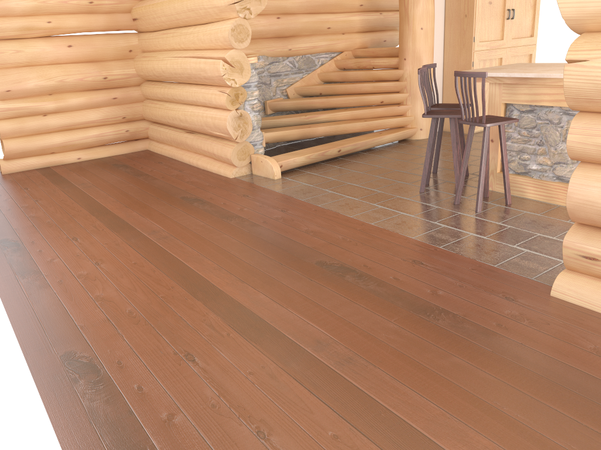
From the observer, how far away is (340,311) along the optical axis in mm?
3422

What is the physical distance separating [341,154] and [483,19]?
3.29 metres

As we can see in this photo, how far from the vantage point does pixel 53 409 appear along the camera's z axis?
267 cm

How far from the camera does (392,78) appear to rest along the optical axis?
27.9 ft

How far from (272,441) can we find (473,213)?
3412 mm

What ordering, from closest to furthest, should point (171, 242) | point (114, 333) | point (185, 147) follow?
1. point (114, 333)
2. point (171, 242)
3. point (185, 147)

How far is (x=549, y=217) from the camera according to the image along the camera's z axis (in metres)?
4.81

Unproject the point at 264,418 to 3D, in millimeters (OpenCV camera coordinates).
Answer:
(-171, 931, 2505)

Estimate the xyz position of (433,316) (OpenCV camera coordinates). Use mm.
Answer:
(840, 577, 3291)

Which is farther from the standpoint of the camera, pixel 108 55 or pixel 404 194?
pixel 108 55

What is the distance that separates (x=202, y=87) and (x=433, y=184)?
3.44m

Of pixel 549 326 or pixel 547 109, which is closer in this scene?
pixel 549 326

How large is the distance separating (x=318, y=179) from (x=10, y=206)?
3.79 meters

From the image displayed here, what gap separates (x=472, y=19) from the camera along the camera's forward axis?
8.14 m

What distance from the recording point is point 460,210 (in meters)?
5.16

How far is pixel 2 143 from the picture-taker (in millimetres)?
8223

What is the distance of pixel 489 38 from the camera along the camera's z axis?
27.9 ft

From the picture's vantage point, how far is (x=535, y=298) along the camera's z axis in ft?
11.2

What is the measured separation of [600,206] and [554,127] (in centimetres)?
216

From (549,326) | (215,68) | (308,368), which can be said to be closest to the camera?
(308,368)

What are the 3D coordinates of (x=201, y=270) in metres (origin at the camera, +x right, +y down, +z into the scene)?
(-0.80, 0.37, 4.19)

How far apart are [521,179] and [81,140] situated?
22.2ft

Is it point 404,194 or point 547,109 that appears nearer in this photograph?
point 547,109
